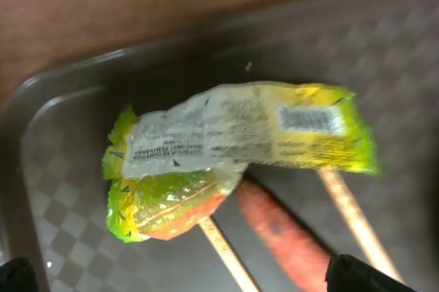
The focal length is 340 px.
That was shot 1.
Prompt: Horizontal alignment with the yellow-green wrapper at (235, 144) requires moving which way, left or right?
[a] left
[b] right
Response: b

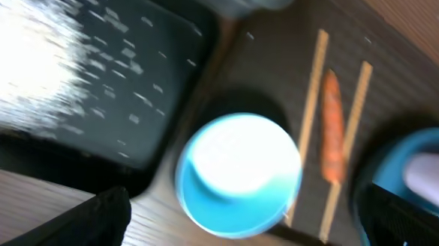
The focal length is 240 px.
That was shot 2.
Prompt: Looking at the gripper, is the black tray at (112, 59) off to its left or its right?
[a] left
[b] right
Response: a

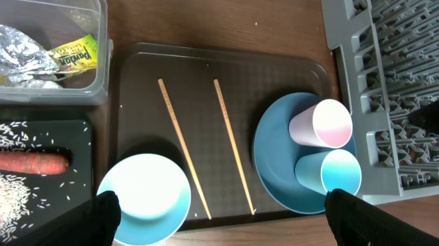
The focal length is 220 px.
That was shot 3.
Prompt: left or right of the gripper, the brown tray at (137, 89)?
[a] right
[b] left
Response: b

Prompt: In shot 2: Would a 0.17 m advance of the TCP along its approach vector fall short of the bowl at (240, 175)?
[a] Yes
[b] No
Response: b

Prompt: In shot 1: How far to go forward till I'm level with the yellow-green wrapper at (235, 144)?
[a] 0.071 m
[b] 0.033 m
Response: a

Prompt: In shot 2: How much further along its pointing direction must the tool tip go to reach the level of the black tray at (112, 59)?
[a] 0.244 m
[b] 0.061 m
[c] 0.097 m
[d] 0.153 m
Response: d

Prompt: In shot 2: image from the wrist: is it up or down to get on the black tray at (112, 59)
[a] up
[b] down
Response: a

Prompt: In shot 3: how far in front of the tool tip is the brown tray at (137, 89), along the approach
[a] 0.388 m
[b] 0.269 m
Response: b

